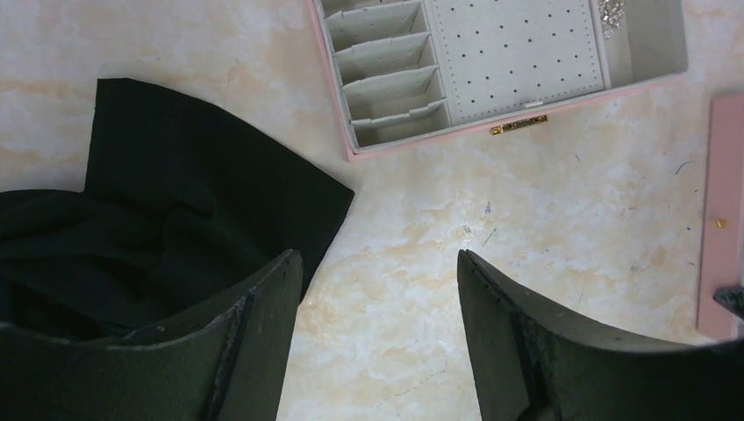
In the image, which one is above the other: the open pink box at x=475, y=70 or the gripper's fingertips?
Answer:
the open pink box at x=475, y=70
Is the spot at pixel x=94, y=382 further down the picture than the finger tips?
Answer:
yes
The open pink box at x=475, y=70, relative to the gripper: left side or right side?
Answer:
right
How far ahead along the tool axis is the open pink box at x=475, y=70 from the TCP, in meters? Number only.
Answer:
0.136
